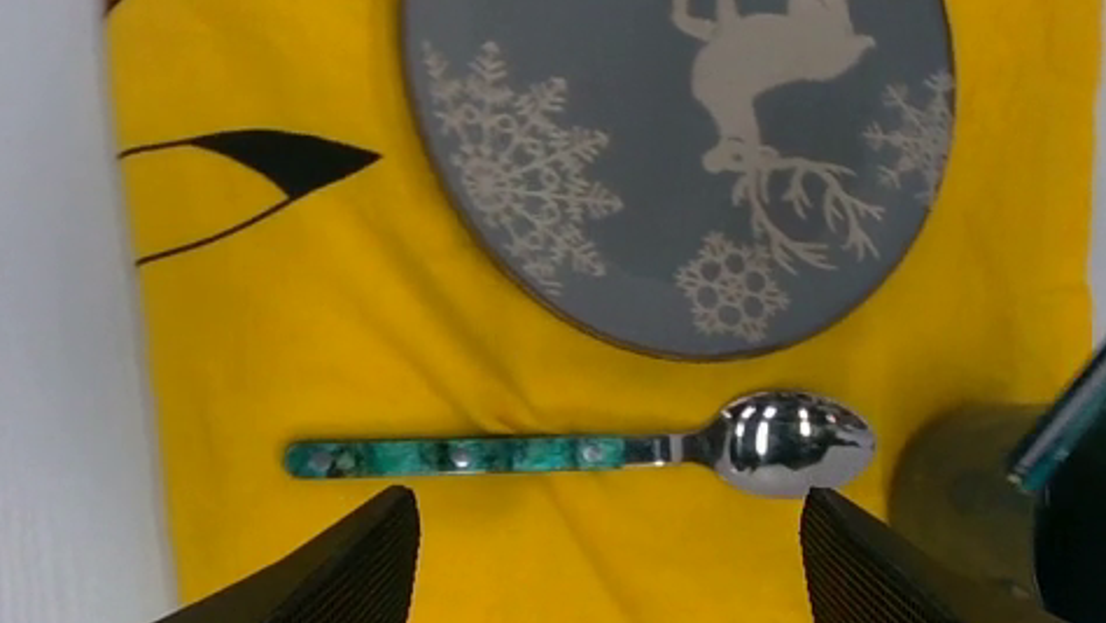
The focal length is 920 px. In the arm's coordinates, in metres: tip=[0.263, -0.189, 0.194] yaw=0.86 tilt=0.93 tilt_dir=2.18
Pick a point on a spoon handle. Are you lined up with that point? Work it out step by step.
Spoon handle: at (488, 453)
Going straight down, the gripper lands at: (451, 458)
Gap right in the picture ≈ 0.012 m
Gap up in the picture ≈ 0.001 m
Picture right, in the arm's axes = (cos(yaw), sin(yaw)) = (cos(0.86), sin(0.86)) = (0.652, 0.758)
Picture up, in the arm's axes = (-sin(yaw), cos(yaw)) = (-0.758, 0.652)
Move = gap right × picture right + gap up × picture up = 0.012 × (0.652, 0.758) + 0.001 × (-0.758, 0.652) = (0.007, 0.010) m
New position = tip + move = (0.263, -0.189) + (0.007, 0.010) = (0.270, -0.179) m
Length of the move = √(0.007² + 0.010²) = 0.012 m
Lined up (within 0.02 m)? 0.012 < 0.02, so yes
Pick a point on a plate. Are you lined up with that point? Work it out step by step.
Plate: at (680, 45)
Going straight down, the gripper lands at: (451, 458)
Gap right in the picture ≈ 0.082 m
Gap up in the picture ≈ 0.150 m
Picture right, in the arm's axes = (cos(yaw), sin(yaw)) = (cos(0.86), sin(0.86)) = (0.652, 0.758)
Picture up, in the arm's axes = (-sin(yaw), cos(yaw)) = (-0.758, 0.652)
Move = gap right × picture right + gap up × picture up = 0.082 × (0.652, 0.758) + 0.150 × (-0.758, 0.652) = (-0.060, 0.160) m
New position = tip + move = (0.263, -0.189) + (-0.060, 0.160) = (0.203, -0.029) m
Length of the move = √((-0.060)² + 0.160²) = 0.171 m
Lined up (within 0.02 m)? 0.171 ≥ 0.02, so no
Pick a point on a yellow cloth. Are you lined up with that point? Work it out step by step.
Yellow cloth: at (596, 607)
Going straight down, the gripper lands at: (451, 458)
Gap right in the picture ≈ 0.053 m
Gap up in the picture ≈ -0.055 m
Picture right, in the arm's axes = (cos(yaw), sin(yaw)) = (cos(0.86), sin(0.86)) = (0.652, 0.758)
Picture up, in the arm's axes = (-sin(yaw), cos(yaw)) = (-0.758, 0.652)
Move = gap right × picture right + gap up × picture up = 0.053 × (0.652, 0.758) + (-0.055) × (-0.758, 0.652) = (0.076, 0.004) m
New position = tip + move = (0.263, -0.189) + (0.076, 0.004) = (0.339, -0.185) m
Length of the move = √(0.076² + 0.004²) = 0.076 m
Lined up (within 0.02 m)? 0.076 ≥ 0.02, so no
